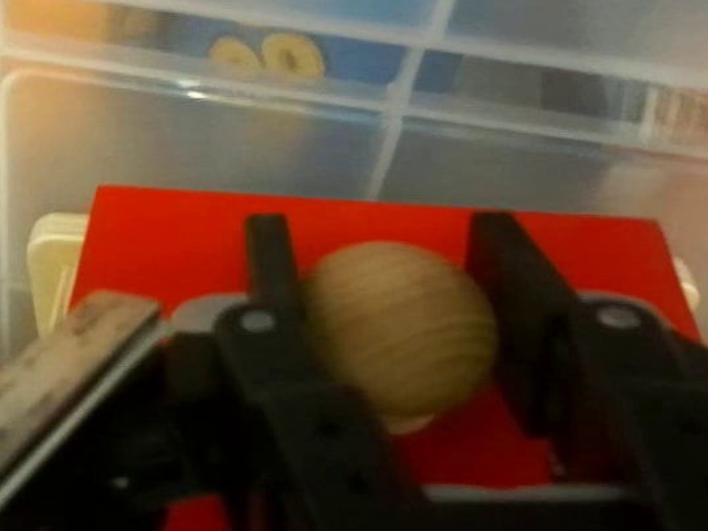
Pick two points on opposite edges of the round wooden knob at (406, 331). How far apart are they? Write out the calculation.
Real size ≈ 3.1 cm
Edges: (330, 255), (471, 396)
Size in the image = √((471 − 330)² + (396 − 255)²) = 199 px
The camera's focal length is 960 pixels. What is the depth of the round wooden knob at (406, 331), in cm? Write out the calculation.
Distance from the camera = focal length × real size / size in the image = 960 × 3.1 / 199 = 15.0 cm
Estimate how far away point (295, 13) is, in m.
0.182
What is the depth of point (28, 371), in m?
0.111
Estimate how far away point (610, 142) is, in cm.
19.9
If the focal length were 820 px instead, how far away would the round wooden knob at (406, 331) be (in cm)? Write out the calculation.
Distance from the camera = focal length × real size / size in the image = 820 × 3.1 / 199 = 12.8 cm
